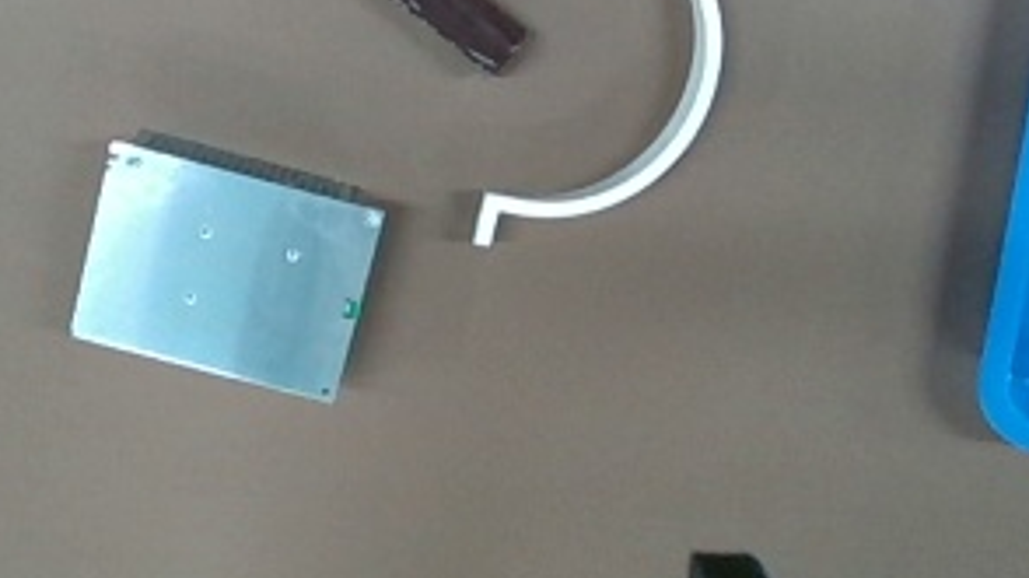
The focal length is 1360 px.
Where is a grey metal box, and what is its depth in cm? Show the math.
Location: (232, 264)
Edge pixels: (95, 230), (363, 299)
Size in pixels = √((363 - 95)² + (299 - 230)²) = 277 px
Physical size ≈ 12.9 cm
Distance = focal length × physical size / size in pixels = 1360 × 12.9 / 277 = 63.3 cm
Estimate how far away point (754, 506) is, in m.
0.69
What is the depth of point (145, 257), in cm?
63.5
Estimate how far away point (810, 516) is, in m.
0.69
